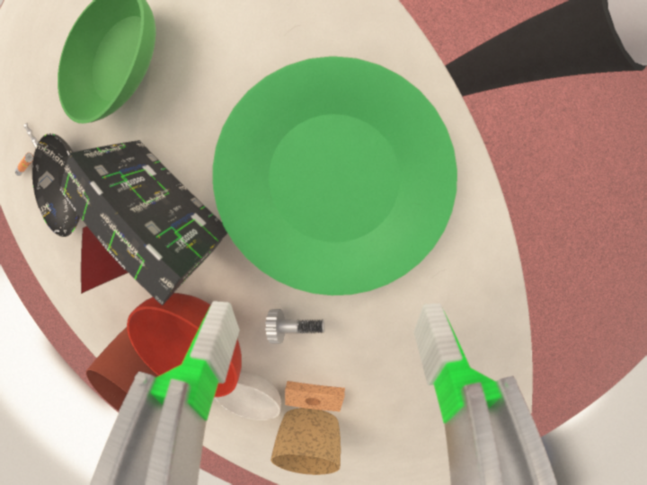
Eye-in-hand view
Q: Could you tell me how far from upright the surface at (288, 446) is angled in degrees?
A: 1°
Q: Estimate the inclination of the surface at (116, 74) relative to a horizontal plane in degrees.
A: 0°
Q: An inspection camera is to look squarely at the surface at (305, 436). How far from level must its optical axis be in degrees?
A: 2°
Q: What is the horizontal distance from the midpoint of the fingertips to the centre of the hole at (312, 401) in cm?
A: 19 centimetres
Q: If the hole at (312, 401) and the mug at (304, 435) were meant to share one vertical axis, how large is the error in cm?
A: 7 centimetres
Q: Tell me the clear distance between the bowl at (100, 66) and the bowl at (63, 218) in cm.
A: 3 centimetres
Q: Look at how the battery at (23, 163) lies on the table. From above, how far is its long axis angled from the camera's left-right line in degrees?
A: 12°
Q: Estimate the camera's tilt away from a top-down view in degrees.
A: 24°
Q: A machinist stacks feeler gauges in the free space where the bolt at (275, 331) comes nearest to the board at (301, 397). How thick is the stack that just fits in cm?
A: 8 centimetres
